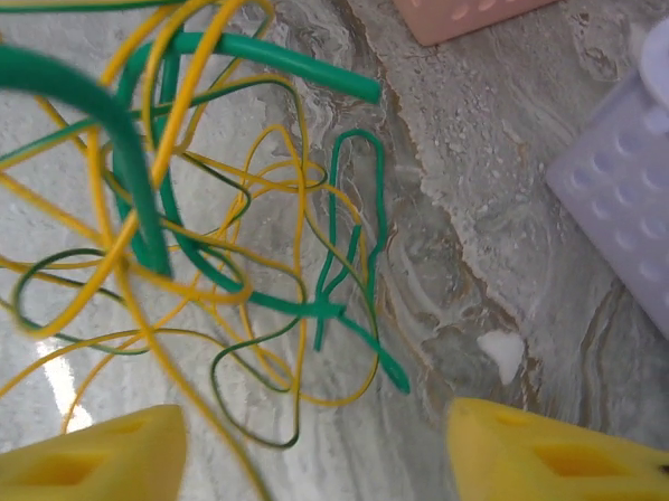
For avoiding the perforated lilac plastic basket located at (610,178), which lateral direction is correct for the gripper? left
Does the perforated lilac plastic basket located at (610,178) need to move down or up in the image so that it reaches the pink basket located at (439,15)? up
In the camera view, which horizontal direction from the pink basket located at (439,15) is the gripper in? left
